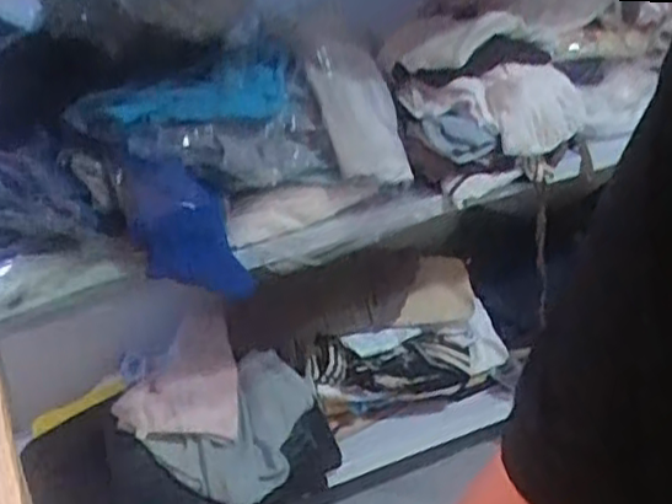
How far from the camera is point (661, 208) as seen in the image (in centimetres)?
32.4

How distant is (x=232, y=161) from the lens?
110.1cm

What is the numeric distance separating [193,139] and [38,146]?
0.243 meters

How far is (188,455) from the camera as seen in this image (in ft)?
4.298

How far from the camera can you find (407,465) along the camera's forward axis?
1500 mm

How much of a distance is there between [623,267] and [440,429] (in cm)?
122.7

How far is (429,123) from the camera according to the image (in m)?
1.299

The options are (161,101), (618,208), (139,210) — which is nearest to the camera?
(618,208)

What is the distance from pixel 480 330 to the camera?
61.56 inches

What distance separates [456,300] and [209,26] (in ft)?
2.208

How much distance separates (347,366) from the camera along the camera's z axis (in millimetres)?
1433

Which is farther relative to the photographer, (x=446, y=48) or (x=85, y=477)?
(x=446, y=48)

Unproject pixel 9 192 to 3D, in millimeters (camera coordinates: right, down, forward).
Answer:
(-393, -72, 1009)

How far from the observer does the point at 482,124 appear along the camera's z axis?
1284 millimetres

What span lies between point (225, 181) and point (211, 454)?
1.560 feet

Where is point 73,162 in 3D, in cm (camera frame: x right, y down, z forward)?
(-30.8, -10.4, 98.1)

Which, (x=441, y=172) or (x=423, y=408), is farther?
(x=423, y=408)

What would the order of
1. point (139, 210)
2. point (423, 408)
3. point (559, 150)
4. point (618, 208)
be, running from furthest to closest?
point (423, 408) > point (559, 150) > point (139, 210) > point (618, 208)

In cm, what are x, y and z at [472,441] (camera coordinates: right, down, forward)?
(25.1, 35.0, 152.6)

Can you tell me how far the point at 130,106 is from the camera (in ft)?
3.454

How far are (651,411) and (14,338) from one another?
0.928 meters

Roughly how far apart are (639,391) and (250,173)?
2.801 ft

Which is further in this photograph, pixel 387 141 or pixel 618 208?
pixel 387 141
